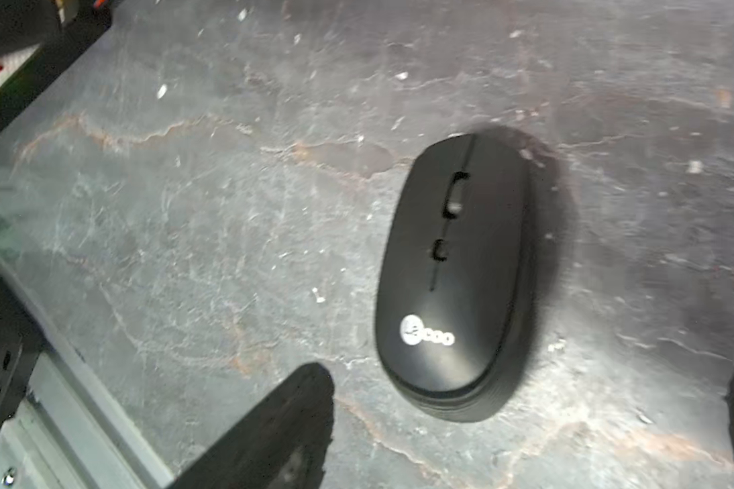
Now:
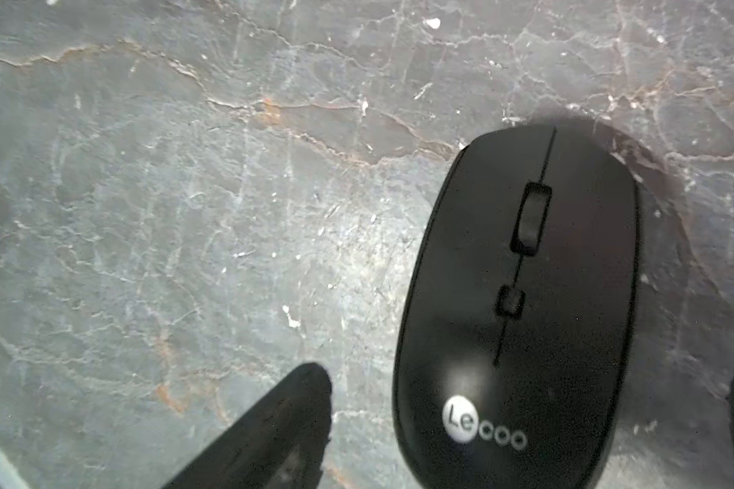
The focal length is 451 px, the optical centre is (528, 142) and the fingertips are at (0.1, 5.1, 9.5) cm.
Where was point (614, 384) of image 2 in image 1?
[511, 293]
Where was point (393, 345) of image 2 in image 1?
[377, 299]
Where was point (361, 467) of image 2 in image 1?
[368, 400]
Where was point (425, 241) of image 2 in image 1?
[392, 220]
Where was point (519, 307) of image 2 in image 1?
[447, 252]
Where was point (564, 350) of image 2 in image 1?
[476, 274]
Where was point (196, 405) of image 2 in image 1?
[257, 368]
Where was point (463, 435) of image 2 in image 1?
[413, 340]
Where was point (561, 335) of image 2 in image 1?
[474, 264]
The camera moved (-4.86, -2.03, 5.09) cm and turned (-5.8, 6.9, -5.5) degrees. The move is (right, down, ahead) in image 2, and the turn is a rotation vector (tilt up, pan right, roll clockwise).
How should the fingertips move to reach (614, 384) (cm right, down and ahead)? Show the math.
In image 1: (511, 293)
Lens distortion: small
Corrected for the turn = (511, 293) rotated by (5.8, -6.9, 5.5) degrees = (445, 241)
Shift in x = 445 − 614 = -169 px
Pixels from centre = 445 − 528 = -83 px
Depth = (focal length × move right − pixels from centre × move ahead) ÷ shift = (451 × (-4.86) − (-83) × 5.09) ÷ (-169) = (-2191.86 − (-422.47)) ÷ (-169) = -1769.39 ÷ (-169) = 10.5 cm
Right of the camera ≈ 2.0 cm
Down from the camera ≈ 5.3 cm
From the fingertips = (right, down, depth) − fingertips = (2.0, 5.3, 10.5) − (0.1, 5.1, 9.5) = (1.9, 0.2, 1.0) cm
Between the fingers? maybe
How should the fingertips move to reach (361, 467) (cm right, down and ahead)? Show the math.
In image 1: (368, 400)
Lens distortion: small
Corrected for the turn = (368, 400) rotated by (5.8, -6.9, 5.5) degrees = (291, 336)
Shift in y = 336 − 467 = -131 px
Pixels from centre = 336 − 142 = 194 px
Depth = (focal length × move down − pixels from centre × move ahead) ÷ shift = (451 × (-2.03) − 194 × 5.09) ÷ (-131) = (-915.53 − 987.46) ÷ (-131) = -1902.99 ÷ (-131) = 14.5 cm
Right of the camera ≈ -5.4 cm
Down from the camera ≈ 9.8 cm
From the fingertips = (right, down, depth) − fingertips = (-5.4, 9.8, 14.5) − (0.1, 5.1, 9.5) = (-5.5, 4.7, 5.0) cm
Between the fingers? no
